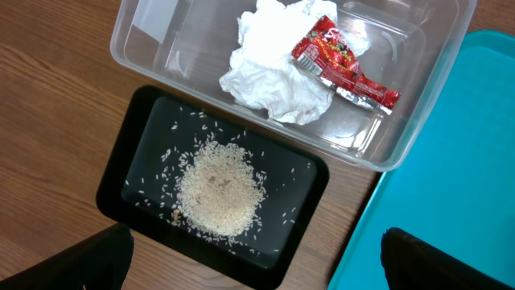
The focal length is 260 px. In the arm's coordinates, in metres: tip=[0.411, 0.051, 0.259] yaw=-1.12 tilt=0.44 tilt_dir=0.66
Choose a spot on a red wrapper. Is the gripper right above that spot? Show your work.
Red wrapper: pixel (323, 53)
Where the gripper would land: (276, 166)
Gap right in the image ≈ 0.055 m
Gap up in the image ≈ 0.141 m
Image right, in the arm's axes = (cos(yaw), sin(yaw)) = (cos(-1.12), sin(-1.12)) = (0.436, -0.900)
Image up, in the arm's axes = (-sin(yaw), cos(yaw)) = (0.900, 0.436)
Move = gap right × image right + gap up × image up = 0.055 × (0.436, -0.900) + 0.141 × (0.900, 0.436) = (0.151, 0.012) m
Target = tip + move = (0.411, 0.051) + (0.151, 0.012) = (0.562, 0.063) m
Length of the move = √(0.151² + 0.012²) = 0.151 m
Lined up (within 0.02 m)? 0.151 ≥ 0.02, so no
